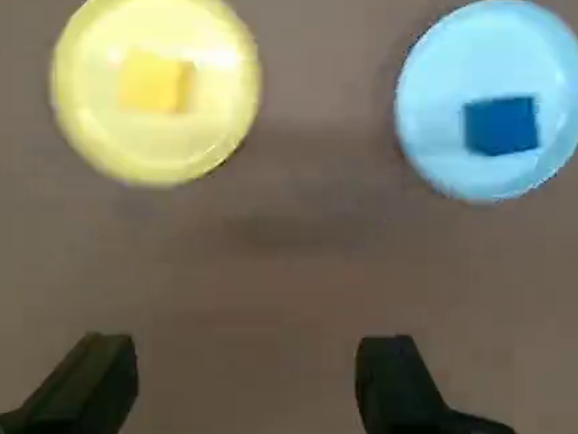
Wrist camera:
What's the distance to the spot at (433,80) from the camera position? Round it. Don't use digits.
nineteen inches
Give the depth of the spot at (199,192) relative to the camera. Round it. Don't use digits.
twenty inches
Estimate the true distance between the spot at (94,148) and the spot at (8,362). Round it. Don't use digits.
ten inches
Looking at this photo, what's the depth of the spot at (255,317)? Round it. Don't use digits.
twenty-one inches
